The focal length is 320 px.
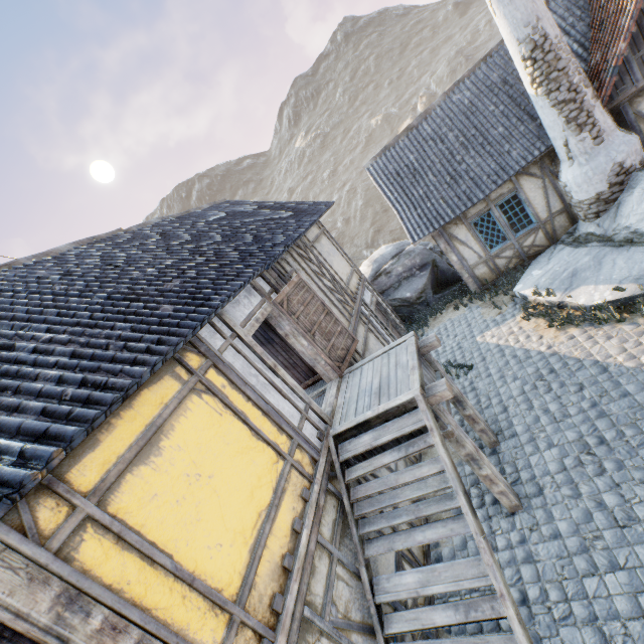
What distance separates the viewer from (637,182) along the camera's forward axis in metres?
7.91

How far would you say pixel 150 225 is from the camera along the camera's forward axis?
9.05 metres

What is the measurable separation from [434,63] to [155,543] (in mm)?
82050

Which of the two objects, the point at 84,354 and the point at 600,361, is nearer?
the point at 84,354

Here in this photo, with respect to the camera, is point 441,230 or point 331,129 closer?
point 441,230

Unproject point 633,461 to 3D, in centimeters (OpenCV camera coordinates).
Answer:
(481, 215, 497)

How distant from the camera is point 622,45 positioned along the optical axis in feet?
24.2

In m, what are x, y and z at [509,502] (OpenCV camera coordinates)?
(3.20, 3.08, 5.49)

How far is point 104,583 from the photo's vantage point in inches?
100.0

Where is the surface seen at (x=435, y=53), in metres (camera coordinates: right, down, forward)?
(23.03, -54.55, 65.50)

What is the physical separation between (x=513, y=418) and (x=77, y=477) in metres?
7.55

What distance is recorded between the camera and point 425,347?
5.96 meters

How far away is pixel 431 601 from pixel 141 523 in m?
4.99

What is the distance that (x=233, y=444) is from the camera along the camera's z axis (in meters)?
4.11

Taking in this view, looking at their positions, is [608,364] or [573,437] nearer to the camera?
[573,437]

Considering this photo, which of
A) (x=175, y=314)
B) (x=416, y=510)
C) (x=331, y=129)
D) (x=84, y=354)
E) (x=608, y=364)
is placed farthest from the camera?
(x=331, y=129)

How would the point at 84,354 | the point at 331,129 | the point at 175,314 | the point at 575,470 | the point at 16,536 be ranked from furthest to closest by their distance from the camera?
the point at 331,129 > the point at 575,470 > the point at 175,314 > the point at 84,354 > the point at 16,536

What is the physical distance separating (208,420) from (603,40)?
1260 centimetres

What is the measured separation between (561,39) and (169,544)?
12.1 m

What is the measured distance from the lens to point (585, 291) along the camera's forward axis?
26.0ft

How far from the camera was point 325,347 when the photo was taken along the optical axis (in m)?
6.89

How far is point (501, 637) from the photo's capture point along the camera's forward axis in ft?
11.1

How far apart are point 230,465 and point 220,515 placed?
1.81 ft
